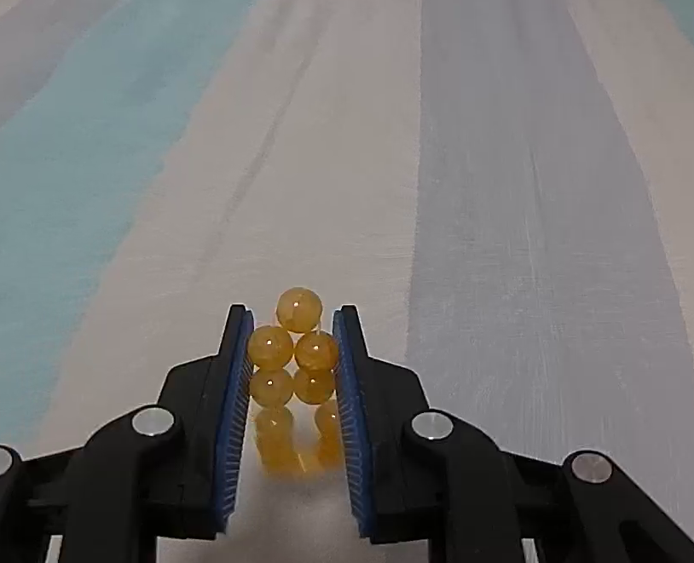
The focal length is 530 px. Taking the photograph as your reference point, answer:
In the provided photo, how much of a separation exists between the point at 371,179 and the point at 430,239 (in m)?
0.052

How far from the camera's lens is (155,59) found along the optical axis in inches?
14.23

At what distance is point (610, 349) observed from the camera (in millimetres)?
230

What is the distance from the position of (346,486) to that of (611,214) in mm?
208

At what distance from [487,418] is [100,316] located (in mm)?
182

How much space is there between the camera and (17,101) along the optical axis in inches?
13.04

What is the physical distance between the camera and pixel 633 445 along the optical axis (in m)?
0.204

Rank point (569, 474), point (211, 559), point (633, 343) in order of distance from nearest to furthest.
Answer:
point (569, 474)
point (211, 559)
point (633, 343)

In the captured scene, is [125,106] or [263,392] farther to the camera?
[125,106]

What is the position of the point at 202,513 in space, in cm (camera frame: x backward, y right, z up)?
(-6.7, -1.9, -3.3)

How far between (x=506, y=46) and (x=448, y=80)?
3.11 inches

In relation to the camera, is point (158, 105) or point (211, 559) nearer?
point (211, 559)

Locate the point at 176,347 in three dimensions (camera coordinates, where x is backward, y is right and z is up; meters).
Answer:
(-0.227, -0.075, -0.031)

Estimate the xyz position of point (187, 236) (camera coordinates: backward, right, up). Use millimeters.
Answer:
(-263, -82, 22)

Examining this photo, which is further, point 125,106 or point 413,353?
point 125,106

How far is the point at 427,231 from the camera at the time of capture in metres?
0.268

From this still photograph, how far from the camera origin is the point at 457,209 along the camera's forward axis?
27.8cm

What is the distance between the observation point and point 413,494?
0.072 m

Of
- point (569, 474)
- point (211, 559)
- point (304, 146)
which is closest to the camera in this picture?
point (569, 474)

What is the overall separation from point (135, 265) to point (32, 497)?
7.81 inches

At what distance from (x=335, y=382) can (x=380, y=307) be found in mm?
133

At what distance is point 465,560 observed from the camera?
57mm

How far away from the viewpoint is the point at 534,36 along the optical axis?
0.391 m
